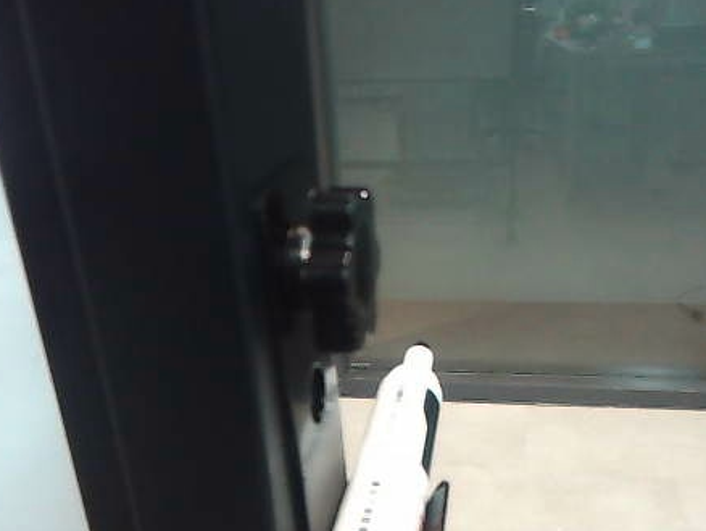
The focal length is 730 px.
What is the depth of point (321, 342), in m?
0.101
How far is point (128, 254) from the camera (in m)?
0.085
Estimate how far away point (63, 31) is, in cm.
7.6
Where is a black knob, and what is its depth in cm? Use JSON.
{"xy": [331, 250], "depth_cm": 9.2}
